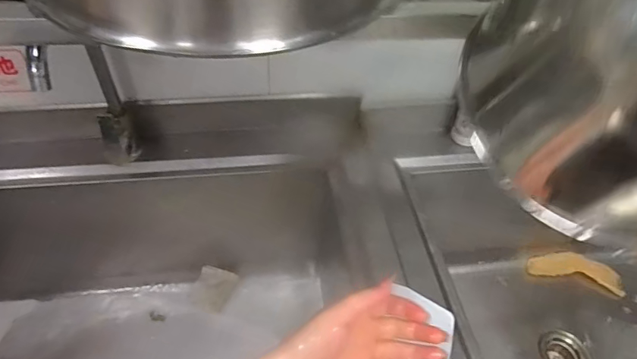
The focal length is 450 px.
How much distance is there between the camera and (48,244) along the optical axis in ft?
3.496

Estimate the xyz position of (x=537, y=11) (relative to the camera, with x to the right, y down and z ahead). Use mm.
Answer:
(127, -98, 265)

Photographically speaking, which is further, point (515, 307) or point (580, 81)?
point (515, 307)

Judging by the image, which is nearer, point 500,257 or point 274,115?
point 274,115

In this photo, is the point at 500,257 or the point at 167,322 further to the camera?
the point at 500,257

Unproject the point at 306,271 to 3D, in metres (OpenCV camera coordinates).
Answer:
(-0.030, 0.234, 1.133)

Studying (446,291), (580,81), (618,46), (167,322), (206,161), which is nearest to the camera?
(618,46)

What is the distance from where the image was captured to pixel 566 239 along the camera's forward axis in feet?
3.936

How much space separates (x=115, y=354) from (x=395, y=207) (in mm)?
686

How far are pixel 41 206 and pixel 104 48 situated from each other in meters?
0.471

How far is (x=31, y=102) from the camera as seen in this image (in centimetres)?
84.3

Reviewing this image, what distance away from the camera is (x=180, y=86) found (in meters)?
1.111

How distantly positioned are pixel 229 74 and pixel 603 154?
0.982 m

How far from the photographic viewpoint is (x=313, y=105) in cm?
102.8

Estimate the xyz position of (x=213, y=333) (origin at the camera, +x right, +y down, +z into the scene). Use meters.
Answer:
(-0.243, 0.356, 1.024)

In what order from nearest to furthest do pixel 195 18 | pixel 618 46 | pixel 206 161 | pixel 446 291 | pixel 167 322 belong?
1. pixel 618 46
2. pixel 195 18
3. pixel 446 291
4. pixel 206 161
5. pixel 167 322

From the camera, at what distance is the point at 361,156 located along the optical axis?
872 mm

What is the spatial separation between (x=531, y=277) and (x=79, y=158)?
3.742 ft

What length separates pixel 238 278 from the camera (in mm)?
1104

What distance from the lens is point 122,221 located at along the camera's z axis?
44.70 inches

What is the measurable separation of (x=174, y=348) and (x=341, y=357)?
28.42 inches

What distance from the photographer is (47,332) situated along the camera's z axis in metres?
0.973

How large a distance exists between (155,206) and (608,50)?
1.072 metres
